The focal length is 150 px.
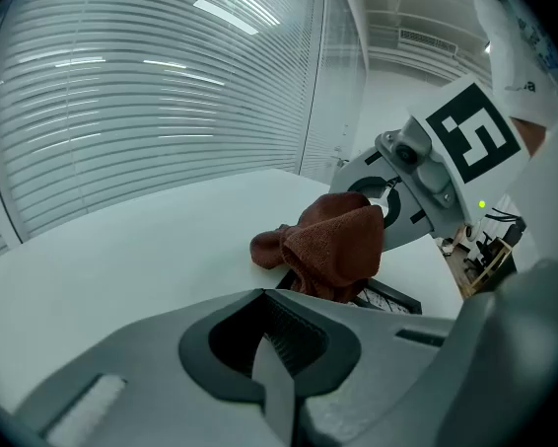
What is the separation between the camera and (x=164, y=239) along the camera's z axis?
0.218m

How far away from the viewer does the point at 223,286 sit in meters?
0.179

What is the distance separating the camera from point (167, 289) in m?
0.152

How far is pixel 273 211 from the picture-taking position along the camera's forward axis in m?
0.373

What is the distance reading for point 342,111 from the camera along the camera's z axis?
4.952 ft

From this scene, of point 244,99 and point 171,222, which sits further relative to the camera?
point 244,99

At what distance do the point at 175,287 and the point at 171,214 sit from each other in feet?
0.620

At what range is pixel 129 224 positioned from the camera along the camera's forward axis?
22.1cm

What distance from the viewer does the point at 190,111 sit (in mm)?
336

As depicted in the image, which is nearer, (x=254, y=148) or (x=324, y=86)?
(x=254, y=148)

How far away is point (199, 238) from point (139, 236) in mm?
118

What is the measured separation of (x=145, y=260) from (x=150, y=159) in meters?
0.310

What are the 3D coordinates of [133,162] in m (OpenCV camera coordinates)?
(-0.376, -0.160, 0.269)

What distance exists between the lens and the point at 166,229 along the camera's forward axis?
0.782 ft

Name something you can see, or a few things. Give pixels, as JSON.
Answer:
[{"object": "white table", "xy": [119, 255]}]

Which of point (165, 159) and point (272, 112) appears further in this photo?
point (272, 112)

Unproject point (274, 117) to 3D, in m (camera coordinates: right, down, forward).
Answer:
(-0.016, -0.533, 0.657)

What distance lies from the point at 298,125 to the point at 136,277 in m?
1.052
